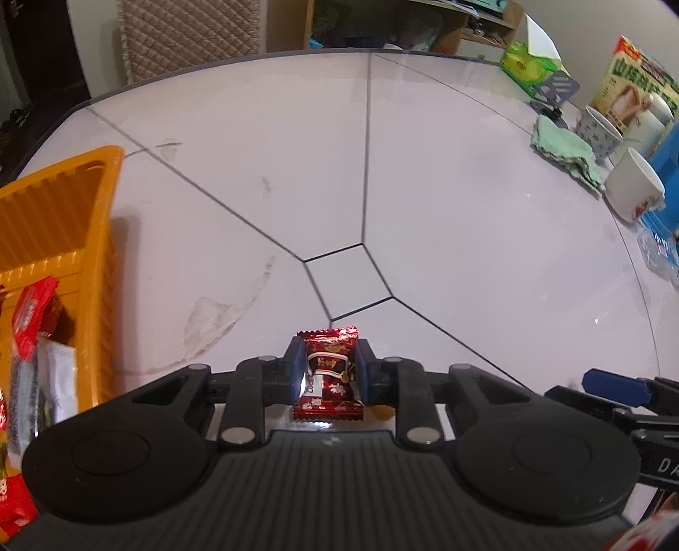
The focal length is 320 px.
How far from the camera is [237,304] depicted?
0.188 meters

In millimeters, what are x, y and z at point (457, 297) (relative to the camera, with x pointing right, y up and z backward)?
(89, -21, -209)

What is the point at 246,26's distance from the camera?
72.9cm

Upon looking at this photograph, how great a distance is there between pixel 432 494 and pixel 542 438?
0.029 metres

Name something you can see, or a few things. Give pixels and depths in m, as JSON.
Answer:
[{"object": "sweet", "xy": [329, 371], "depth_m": 0.147}, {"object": "bench", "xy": [467, 203], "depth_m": 0.260}]

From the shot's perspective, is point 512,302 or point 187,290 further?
point 512,302

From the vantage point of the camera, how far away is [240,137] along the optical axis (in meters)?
0.269

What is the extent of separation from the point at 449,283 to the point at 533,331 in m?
0.080

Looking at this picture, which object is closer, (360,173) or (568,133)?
(360,173)

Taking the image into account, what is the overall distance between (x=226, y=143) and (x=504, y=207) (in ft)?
0.875

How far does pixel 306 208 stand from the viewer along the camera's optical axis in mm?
232

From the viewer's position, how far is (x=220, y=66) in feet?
1.150

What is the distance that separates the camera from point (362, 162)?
26.8cm

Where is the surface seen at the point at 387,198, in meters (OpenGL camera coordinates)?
(0.045, 0.056, -0.249)

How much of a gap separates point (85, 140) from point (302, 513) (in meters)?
0.392

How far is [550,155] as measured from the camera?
1.068ft

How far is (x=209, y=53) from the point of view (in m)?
0.755

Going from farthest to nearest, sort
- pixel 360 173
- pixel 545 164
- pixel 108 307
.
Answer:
1. pixel 545 164
2. pixel 360 173
3. pixel 108 307
